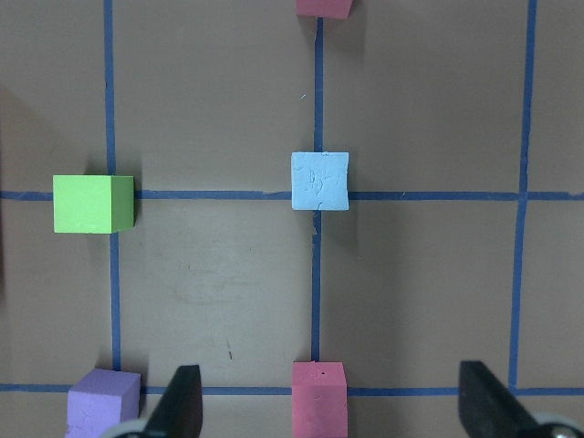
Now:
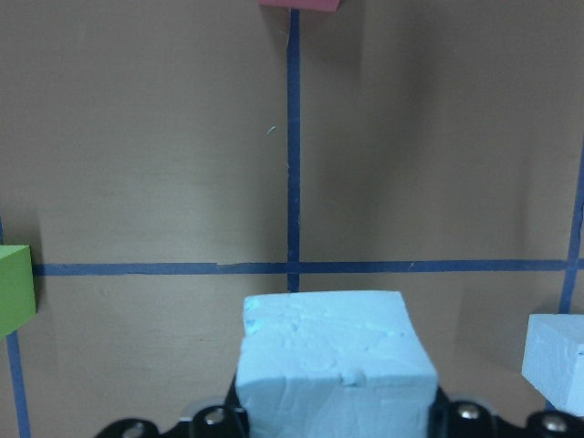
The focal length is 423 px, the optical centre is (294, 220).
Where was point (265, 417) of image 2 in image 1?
moved
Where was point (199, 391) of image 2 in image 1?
[246, 290]
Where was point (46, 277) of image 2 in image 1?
[143, 200]
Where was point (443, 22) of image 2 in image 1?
[420, 25]
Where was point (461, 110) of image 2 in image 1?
[434, 84]
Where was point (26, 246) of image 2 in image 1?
[131, 177]
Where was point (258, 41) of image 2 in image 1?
[295, 38]
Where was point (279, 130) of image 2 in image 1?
[308, 97]
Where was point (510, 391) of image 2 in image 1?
[482, 297]
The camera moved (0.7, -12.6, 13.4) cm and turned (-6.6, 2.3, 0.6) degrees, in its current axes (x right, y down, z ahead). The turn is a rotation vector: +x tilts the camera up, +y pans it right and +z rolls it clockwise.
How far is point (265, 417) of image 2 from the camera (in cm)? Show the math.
Same point in image 1: it moved, so can't triangulate
Estimated depth ≈ 11.5 cm
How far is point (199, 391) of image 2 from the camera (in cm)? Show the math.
Same point in image 1: (246, 290)
Lens distortion: small
Without the rotation = (246, 290) rotated by (6.6, -2.3, -0.6) degrees = (230, 241)
Shift in y = 241 − 391 = -150 px
Pixels from centre = 241 − 220 = 21 px
Depth = (focal length × move down − pixels from centre × move ahead) / shift = (423 × (-12.6) − 21 × 13.4) / (-150) = (-5329.8 − 281.4) / (-150) = -5611.2 / (-150) = 37.4 cm
